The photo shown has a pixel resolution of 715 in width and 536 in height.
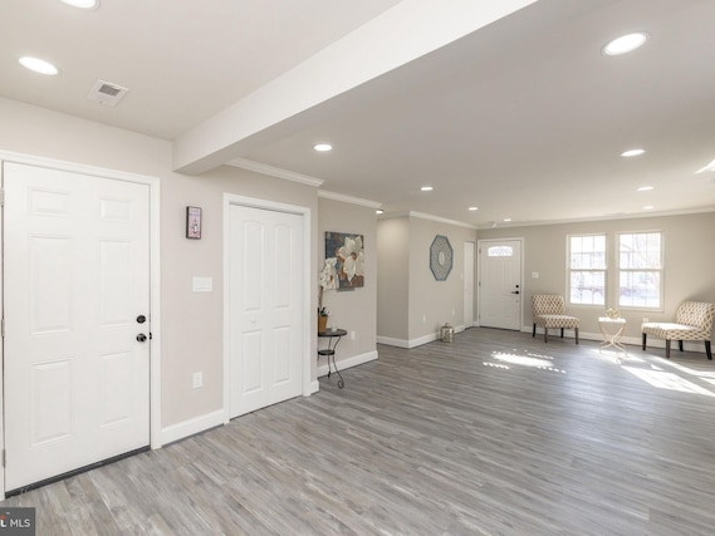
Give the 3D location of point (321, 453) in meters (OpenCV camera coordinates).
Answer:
(-0.28, 1.44, 2.71)

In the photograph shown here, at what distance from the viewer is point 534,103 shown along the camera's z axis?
2.17 m

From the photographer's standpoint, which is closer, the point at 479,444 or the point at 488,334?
the point at 479,444

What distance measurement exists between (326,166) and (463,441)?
2.78 metres

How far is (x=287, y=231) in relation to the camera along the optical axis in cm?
375

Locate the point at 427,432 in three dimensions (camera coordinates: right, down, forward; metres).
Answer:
(0.61, 1.44, 3.10)

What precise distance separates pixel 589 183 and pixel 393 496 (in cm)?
404

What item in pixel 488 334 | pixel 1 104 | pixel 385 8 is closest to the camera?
pixel 385 8

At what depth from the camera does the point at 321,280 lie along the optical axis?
14.8ft

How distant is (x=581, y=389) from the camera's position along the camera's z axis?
4212 mm

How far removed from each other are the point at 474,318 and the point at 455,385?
466 cm

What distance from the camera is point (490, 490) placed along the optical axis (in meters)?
2.29

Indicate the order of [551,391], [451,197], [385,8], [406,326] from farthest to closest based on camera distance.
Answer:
1. [406,326]
2. [451,197]
3. [551,391]
4. [385,8]

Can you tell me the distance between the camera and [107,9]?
1.39 metres

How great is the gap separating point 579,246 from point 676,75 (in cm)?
627

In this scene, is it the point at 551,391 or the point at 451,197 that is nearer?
the point at 551,391

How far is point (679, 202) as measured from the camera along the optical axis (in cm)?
551

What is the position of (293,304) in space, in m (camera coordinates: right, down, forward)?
(-0.71, 0.40, 3.85)

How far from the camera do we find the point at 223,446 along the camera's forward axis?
9.18 ft

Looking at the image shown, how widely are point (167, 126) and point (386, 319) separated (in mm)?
4859

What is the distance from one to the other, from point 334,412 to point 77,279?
96.5 inches

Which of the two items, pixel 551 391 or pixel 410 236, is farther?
pixel 410 236

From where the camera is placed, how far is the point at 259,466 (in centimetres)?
252
